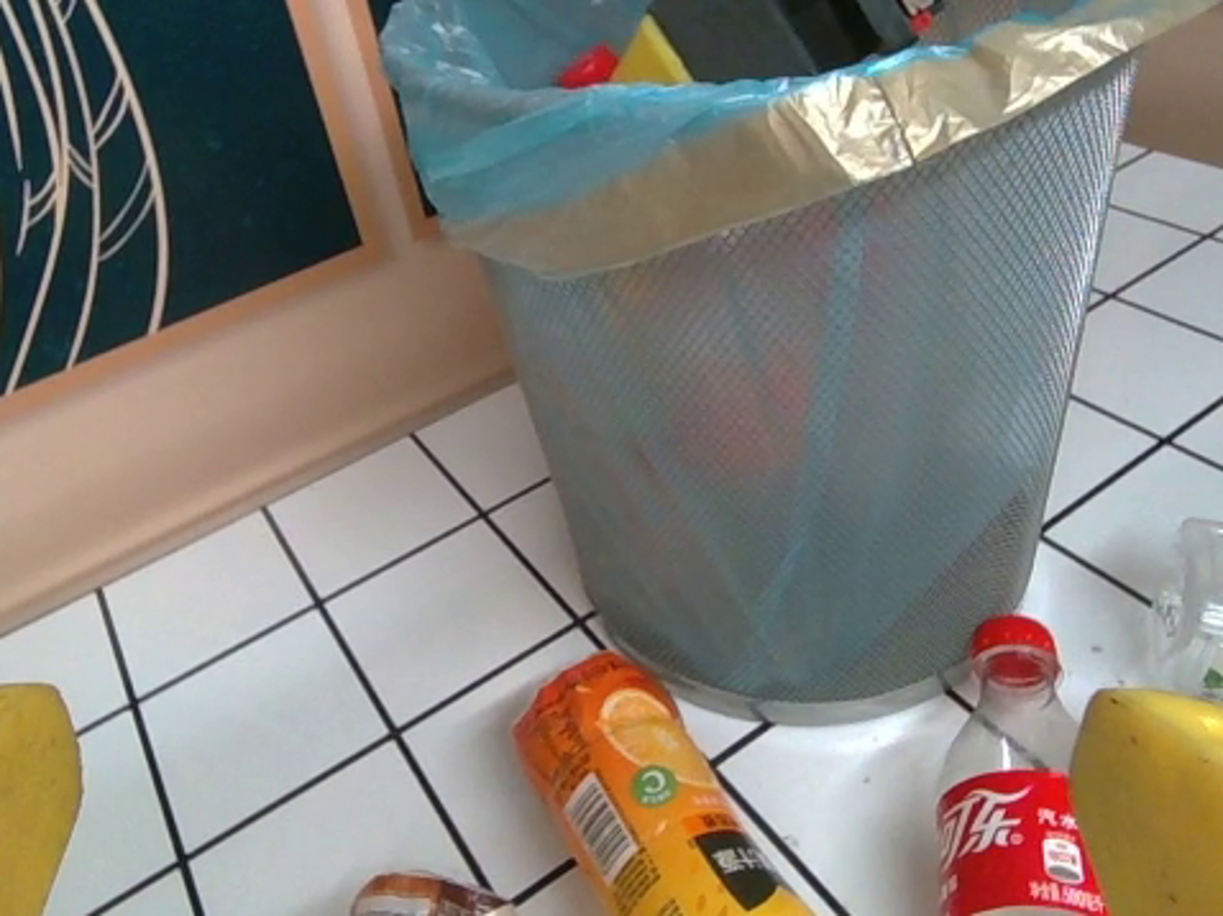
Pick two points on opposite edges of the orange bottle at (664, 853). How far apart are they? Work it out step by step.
Real span ≈ 5.3 cm
Endpoints: (601, 896), (733, 808)
Span in pixels = √((733 − 601)² + (896 − 808)²) = 159 px
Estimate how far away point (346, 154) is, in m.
0.59
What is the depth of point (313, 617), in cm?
52.3
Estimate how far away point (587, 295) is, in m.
0.31
